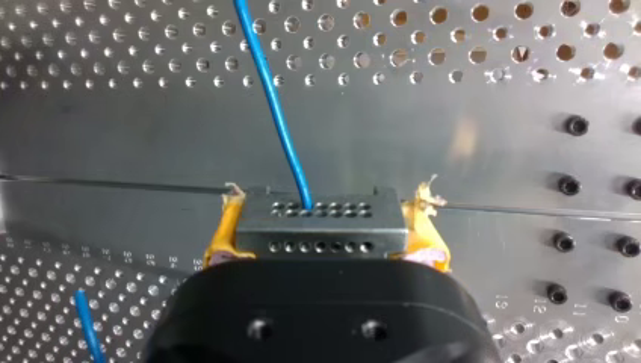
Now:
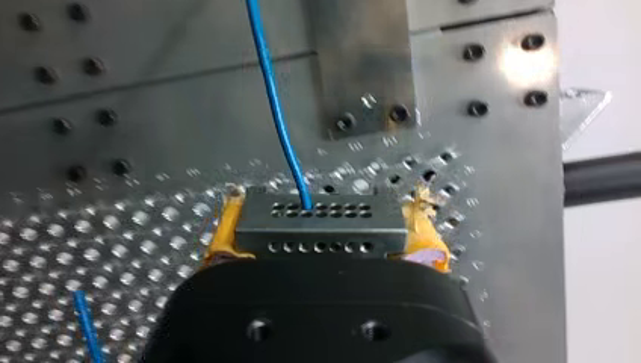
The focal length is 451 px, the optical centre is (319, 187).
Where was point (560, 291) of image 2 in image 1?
out of view
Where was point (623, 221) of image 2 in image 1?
out of view
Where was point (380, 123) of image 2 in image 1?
out of view
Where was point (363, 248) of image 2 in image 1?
moved
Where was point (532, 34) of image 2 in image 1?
out of view
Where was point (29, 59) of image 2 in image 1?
[549, 162]
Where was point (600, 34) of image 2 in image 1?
out of view
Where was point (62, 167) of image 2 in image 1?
[537, 281]
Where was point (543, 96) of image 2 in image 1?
out of view
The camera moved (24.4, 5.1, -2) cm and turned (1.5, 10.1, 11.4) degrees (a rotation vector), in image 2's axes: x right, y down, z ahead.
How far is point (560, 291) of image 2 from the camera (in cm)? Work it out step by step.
Match in image 1: out of view, so can't triangulate
Estimated depth ≈ 27.4 cm
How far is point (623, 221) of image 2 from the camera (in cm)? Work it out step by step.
Match in image 1: out of view, so can't triangulate
Estimated depth ≈ 29.0 cm
